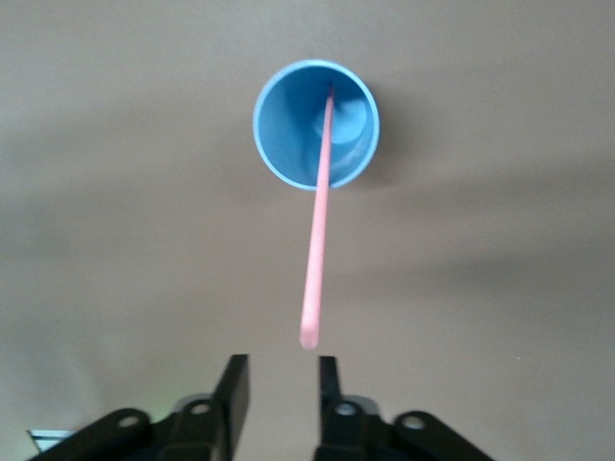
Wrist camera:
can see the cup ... yes
